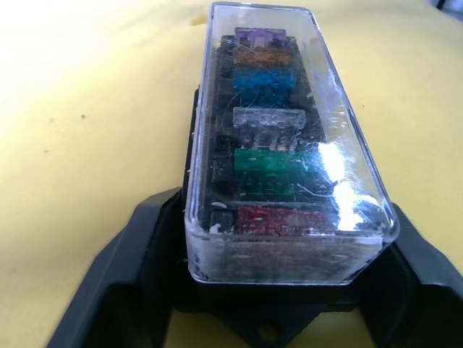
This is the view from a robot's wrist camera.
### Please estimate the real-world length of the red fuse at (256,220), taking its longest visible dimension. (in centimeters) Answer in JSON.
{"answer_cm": 1.9}

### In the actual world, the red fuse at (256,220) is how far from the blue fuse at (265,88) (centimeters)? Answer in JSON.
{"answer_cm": 5.0}

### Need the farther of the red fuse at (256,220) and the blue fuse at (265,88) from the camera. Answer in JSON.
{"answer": "blue fuse"}

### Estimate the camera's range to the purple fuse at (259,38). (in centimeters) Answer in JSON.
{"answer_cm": 11.1}

